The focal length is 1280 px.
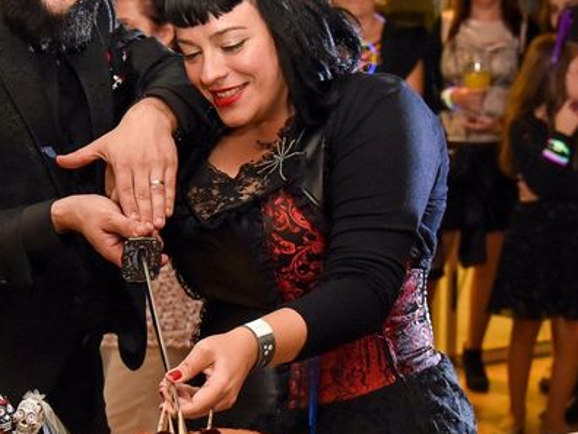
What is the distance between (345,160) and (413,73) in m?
3.32

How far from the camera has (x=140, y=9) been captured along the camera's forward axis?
3.64 m

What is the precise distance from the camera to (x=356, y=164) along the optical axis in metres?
1.85

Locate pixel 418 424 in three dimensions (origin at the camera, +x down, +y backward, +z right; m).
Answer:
(0.30, -1.90, 0.19)

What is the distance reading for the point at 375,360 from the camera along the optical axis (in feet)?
6.29

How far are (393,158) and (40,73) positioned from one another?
57 cm

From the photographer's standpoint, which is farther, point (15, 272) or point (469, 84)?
point (469, 84)

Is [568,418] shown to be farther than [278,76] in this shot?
Yes

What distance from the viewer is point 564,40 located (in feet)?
15.5

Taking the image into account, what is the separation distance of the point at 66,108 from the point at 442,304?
4.35m

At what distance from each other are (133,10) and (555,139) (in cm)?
166

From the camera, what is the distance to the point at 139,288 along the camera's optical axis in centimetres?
206

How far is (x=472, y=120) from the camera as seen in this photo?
16.9 feet

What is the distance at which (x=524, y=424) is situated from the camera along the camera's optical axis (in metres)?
4.90

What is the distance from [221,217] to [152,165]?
179mm

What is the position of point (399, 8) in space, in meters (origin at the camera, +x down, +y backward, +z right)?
(-0.96, -5.95, 0.50)

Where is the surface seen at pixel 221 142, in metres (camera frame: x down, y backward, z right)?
(-0.12, -2.01, -0.11)

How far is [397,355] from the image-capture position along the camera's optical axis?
1925 mm

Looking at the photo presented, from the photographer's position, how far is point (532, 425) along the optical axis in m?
4.96

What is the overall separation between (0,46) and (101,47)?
20 centimetres

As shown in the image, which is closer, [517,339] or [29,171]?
[29,171]
